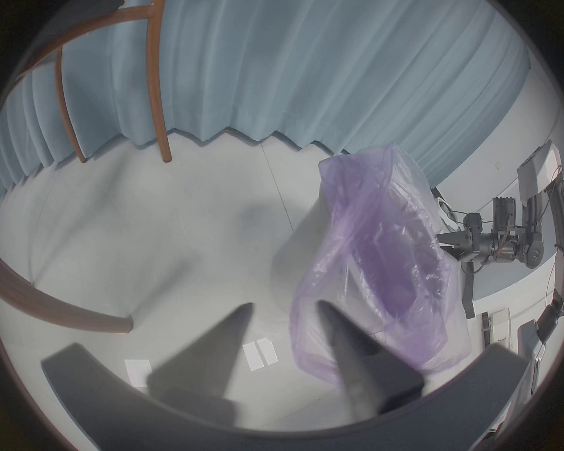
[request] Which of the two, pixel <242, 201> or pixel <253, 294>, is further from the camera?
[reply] pixel <242, 201>
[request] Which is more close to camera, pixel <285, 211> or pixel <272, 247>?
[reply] pixel <272, 247>
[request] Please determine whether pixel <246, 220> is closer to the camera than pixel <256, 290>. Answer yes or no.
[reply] no
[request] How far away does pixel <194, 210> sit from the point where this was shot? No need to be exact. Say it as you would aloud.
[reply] thirty-two centimetres
